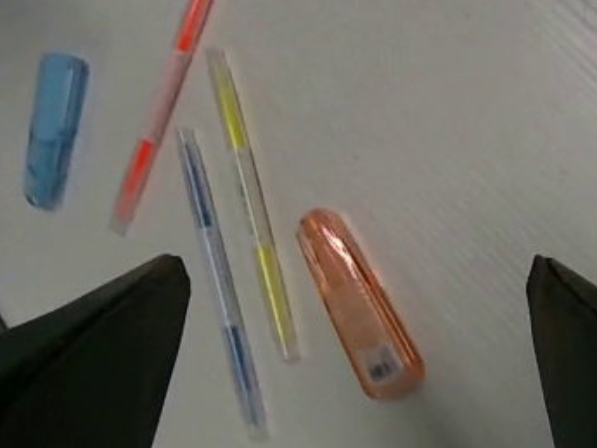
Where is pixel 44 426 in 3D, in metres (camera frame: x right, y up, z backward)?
(-0.032, -0.026, -0.093)

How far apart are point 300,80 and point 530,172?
0.12m

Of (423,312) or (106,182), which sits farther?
(106,182)

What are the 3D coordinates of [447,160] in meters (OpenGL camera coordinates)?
(0.062, 0.027, -0.277)

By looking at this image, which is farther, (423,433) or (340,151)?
(340,151)

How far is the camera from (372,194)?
0.29m

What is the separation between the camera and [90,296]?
122 millimetres

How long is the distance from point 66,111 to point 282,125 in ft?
0.44

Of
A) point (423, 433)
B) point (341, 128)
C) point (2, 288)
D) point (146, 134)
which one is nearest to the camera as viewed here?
point (423, 433)

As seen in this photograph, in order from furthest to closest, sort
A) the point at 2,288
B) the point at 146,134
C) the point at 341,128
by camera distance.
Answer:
the point at 2,288 > the point at 146,134 > the point at 341,128

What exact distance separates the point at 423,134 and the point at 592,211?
0.253ft

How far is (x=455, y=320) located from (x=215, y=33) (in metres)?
0.18

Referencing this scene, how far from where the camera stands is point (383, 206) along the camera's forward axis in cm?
29.2

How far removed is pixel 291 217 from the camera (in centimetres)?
31.7

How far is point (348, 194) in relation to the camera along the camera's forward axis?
0.30 meters

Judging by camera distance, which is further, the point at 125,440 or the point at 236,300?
the point at 236,300

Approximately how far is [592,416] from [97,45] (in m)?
0.35

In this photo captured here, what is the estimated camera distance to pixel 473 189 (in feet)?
0.89

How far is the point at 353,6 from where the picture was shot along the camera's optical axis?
0.988 ft

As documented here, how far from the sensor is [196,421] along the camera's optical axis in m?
0.34

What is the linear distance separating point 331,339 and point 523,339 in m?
0.09

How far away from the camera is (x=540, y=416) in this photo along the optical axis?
25.6 cm

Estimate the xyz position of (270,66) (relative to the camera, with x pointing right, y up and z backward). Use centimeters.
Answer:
(-1.3, 7.5, -32.4)
